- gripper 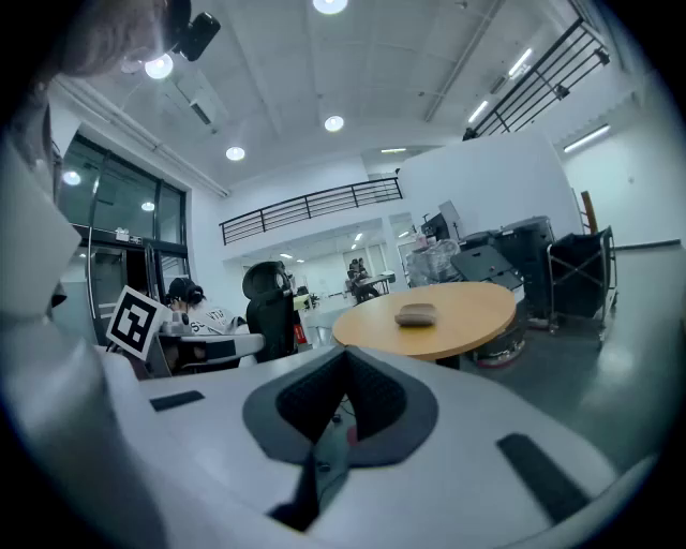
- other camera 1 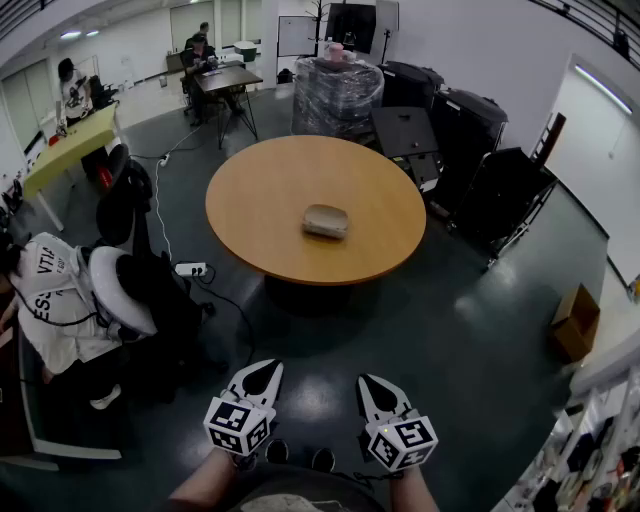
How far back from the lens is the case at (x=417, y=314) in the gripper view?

approx. 60 centimeters

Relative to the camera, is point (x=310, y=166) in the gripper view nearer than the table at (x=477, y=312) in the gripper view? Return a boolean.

false

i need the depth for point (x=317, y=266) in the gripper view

approx. 737 centimeters

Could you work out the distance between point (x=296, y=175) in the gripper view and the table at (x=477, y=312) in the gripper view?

approx. 590 centimeters

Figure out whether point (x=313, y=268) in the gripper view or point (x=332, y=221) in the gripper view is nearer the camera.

point (x=332, y=221) in the gripper view

